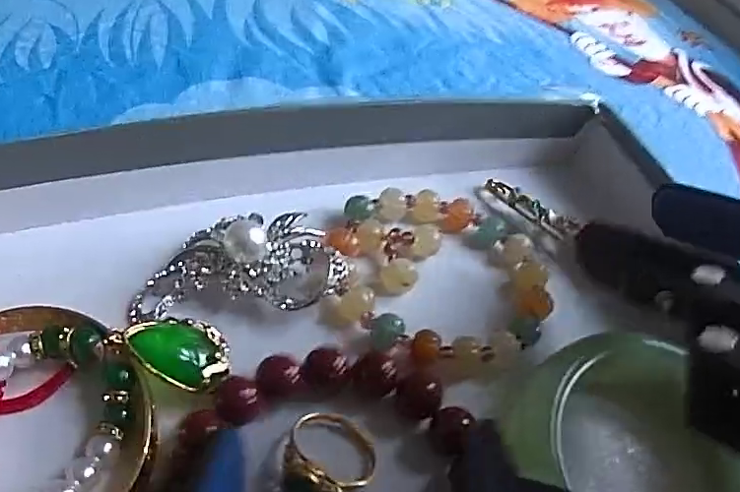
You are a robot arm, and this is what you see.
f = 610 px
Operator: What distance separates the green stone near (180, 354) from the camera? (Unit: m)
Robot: 0.135
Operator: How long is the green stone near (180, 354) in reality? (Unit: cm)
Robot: 2.5
